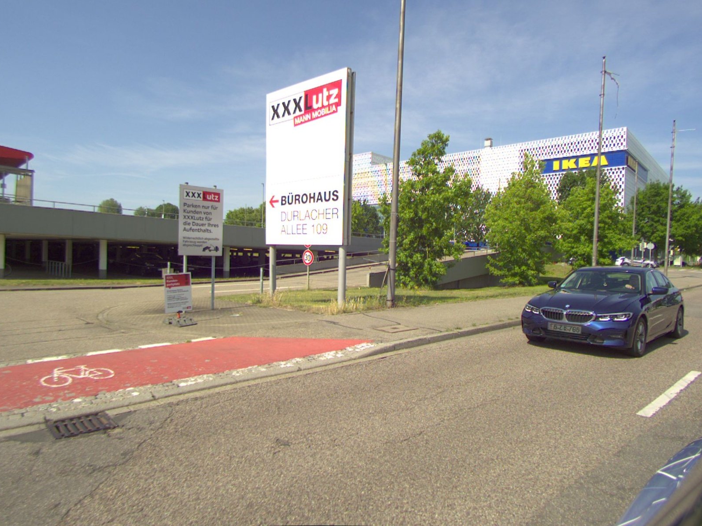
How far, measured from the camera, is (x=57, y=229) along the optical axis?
800 inches

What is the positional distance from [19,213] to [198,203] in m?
14.2

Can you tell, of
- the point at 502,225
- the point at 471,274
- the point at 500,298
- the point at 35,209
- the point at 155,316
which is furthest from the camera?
the point at 471,274

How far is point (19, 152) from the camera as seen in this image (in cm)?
3353

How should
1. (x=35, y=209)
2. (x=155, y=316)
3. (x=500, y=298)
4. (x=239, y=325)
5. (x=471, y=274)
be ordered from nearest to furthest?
(x=239, y=325), (x=155, y=316), (x=500, y=298), (x=35, y=209), (x=471, y=274)

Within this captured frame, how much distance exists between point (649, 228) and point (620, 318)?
89.9 m

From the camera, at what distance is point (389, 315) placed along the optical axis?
10.4m

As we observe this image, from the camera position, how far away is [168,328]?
28.3ft

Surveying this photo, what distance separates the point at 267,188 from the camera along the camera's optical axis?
1254 centimetres

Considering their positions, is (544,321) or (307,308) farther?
(307,308)

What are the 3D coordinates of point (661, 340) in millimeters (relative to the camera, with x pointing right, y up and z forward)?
(6054, -1455, 8973)

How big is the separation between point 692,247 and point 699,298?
81.3 meters

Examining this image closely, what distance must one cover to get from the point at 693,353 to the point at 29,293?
783 inches

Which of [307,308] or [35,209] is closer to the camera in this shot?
[307,308]

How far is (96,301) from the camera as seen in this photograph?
13424mm

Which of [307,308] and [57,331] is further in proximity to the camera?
[307,308]

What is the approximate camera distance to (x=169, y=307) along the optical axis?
8.92 metres

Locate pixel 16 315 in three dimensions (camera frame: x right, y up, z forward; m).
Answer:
(-7.91, -1.20, 9.79)

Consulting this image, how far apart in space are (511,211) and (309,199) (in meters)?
19.0

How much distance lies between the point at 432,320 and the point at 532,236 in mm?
18318

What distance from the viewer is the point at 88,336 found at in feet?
25.4

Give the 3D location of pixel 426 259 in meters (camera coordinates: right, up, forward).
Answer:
(3.36, 0.17, 19.91)

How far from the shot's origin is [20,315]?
32.2 ft
